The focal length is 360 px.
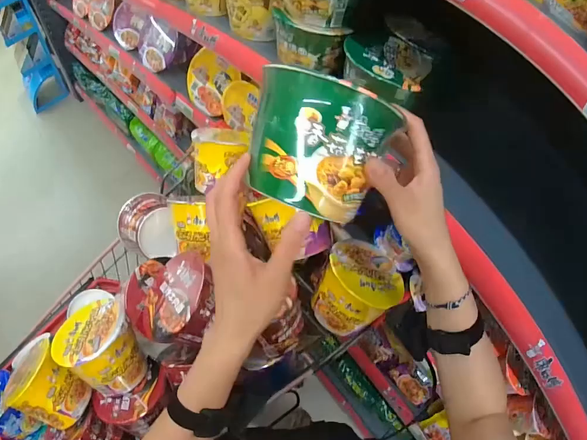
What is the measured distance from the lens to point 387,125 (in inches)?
11.00

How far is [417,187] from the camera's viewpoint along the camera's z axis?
312mm

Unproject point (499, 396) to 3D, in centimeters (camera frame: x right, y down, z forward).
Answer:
(24.2, 17.8, 32.1)

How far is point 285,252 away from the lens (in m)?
0.29

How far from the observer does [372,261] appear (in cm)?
57.2

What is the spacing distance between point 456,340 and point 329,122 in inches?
9.34

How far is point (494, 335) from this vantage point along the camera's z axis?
526 mm

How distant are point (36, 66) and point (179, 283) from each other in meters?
1.74

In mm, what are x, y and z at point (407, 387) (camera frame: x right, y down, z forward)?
(324, 420, 857)

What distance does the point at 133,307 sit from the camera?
1.579 ft

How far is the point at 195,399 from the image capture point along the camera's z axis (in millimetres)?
286

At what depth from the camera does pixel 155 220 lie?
64.8 centimetres

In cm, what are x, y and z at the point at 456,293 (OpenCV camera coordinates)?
(15.7, 6.3, 31.4)

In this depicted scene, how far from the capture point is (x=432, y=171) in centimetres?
31.1
